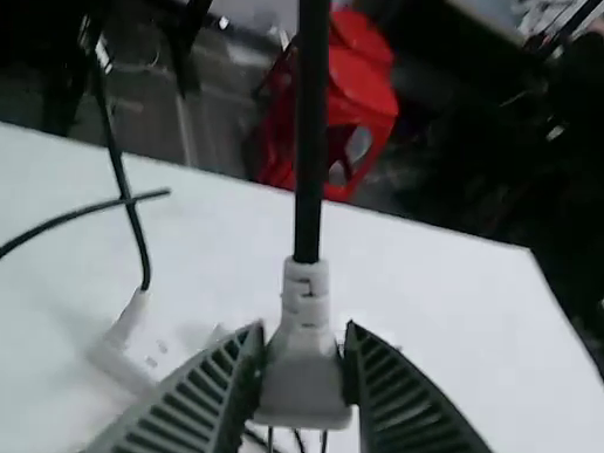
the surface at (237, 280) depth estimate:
0.374 meters
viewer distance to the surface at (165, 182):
0.391 meters
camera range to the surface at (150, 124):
1.486 meters
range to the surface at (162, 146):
1.460 meters
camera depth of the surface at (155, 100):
1.551 meters
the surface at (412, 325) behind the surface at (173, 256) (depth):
0.093 meters
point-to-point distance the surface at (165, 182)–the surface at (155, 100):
1.251 meters
